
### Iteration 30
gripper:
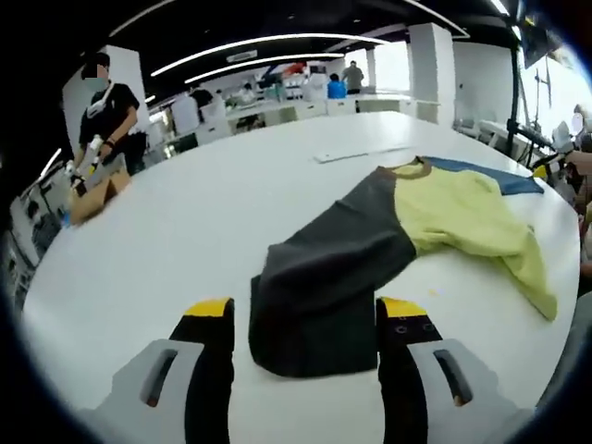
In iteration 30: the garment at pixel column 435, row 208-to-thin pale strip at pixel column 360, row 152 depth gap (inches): 8.6

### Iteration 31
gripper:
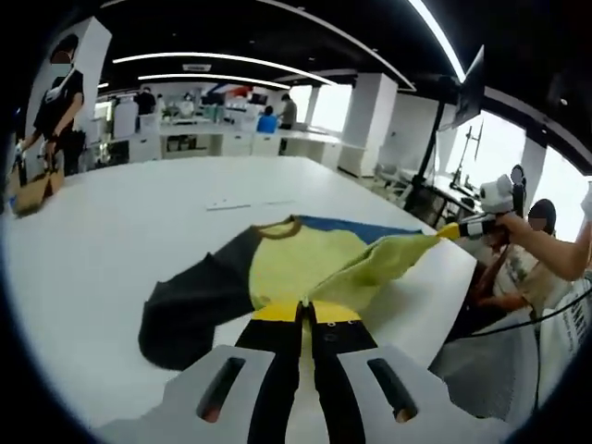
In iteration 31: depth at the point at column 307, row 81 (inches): 203.2

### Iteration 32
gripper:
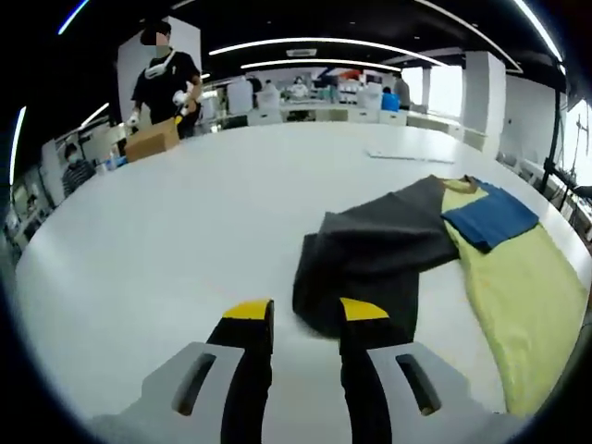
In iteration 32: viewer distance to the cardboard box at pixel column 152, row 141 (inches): 24.2
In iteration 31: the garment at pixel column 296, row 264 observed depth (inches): 14.6
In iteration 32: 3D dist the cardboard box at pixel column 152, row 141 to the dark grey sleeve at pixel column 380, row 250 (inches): 36.6
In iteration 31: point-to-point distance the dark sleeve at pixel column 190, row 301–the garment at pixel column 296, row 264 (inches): 8.2
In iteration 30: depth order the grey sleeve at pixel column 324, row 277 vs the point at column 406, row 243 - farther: point at column 406, row 243
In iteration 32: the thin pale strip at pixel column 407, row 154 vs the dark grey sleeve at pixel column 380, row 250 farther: thin pale strip
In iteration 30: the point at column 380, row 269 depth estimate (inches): 7.0
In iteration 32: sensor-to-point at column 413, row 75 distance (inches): 165.1
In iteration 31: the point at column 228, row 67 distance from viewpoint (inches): 165.1
